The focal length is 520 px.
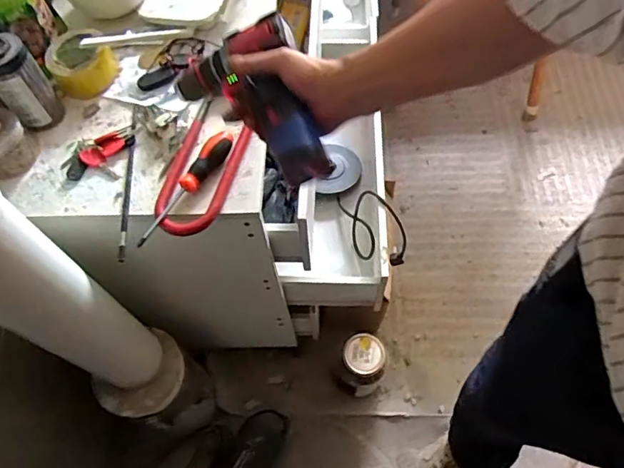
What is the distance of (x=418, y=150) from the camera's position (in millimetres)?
1590

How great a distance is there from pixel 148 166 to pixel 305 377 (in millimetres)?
768

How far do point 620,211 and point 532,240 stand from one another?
1.15 metres

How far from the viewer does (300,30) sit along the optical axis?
1.08 meters

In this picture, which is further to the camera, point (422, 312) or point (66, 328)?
point (422, 312)

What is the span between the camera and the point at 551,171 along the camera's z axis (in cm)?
156.3

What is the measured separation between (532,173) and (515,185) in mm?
80

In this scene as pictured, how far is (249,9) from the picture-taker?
2.934 ft

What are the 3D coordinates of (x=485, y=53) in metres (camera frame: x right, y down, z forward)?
(0.145, -0.151, 0.431)

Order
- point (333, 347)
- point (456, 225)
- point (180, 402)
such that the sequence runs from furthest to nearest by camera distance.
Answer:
point (456, 225), point (333, 347), point (180, 402)

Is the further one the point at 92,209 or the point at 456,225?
the point at 456,225

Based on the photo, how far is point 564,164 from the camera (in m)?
1.57

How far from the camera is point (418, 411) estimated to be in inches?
48.36

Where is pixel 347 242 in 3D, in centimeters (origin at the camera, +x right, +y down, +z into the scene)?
(7.6, 1.8, 110.9)

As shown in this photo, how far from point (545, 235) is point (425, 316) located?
1.479 ft

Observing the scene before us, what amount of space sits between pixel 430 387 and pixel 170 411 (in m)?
0.62

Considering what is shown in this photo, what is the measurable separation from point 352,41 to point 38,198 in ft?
2.71

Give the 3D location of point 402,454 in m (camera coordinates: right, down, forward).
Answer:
(0.210, 0.513, 1.197)

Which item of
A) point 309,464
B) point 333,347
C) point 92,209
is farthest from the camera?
point 333,347

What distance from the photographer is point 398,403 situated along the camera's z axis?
1.25 meters

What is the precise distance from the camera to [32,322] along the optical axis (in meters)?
0.67

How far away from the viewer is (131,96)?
0.80 metres

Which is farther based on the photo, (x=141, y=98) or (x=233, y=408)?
(x=233, y=408)
